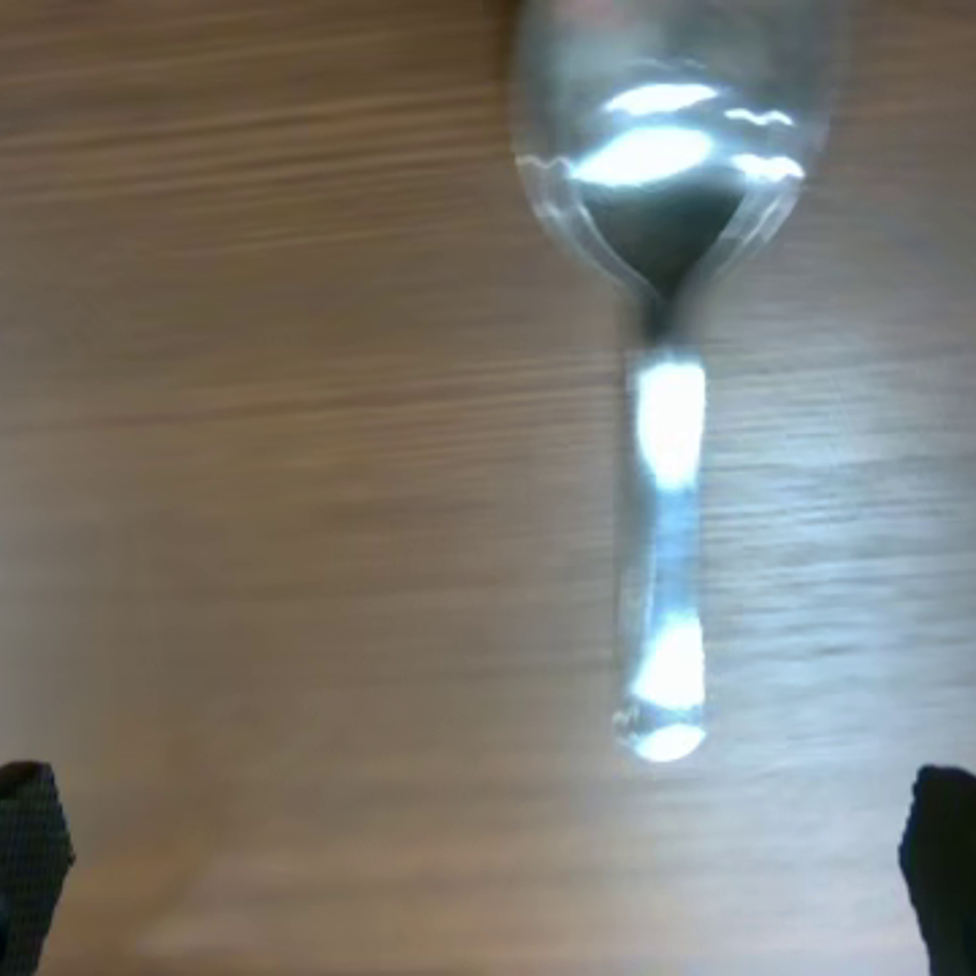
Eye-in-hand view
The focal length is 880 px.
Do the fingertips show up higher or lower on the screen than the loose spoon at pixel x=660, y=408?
The fingertips are lower in the image.
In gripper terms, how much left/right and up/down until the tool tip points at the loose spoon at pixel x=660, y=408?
Jog 36 millimeters right and 13 millimeters up.
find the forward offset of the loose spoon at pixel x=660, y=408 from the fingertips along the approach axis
Approx. 92 millimeters.
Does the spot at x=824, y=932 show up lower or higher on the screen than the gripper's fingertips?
In the photo, the spot at x=824, y=932 appears lower than the gripper's fingertips.
